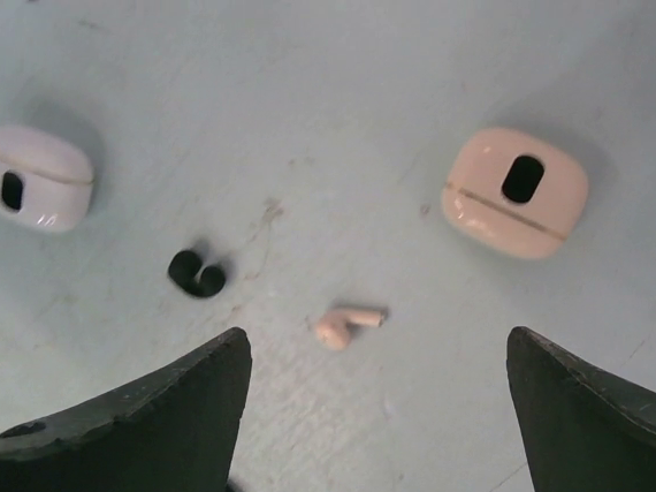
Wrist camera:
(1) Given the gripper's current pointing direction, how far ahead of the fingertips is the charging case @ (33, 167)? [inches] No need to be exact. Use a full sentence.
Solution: For the fingertips to be even with the charging case @ (33, 167), the arm must advance 4 in.
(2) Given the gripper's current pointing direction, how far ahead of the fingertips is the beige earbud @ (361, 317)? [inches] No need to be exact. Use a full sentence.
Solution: For the fingertips to be even with the beige earbud @ (361, 317), the arm must advance 2 in.
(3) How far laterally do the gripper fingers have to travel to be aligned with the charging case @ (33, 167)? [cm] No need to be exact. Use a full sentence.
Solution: To be in line with the charging case @ (33, 167), the fingertips should slide 16 cm to the left.
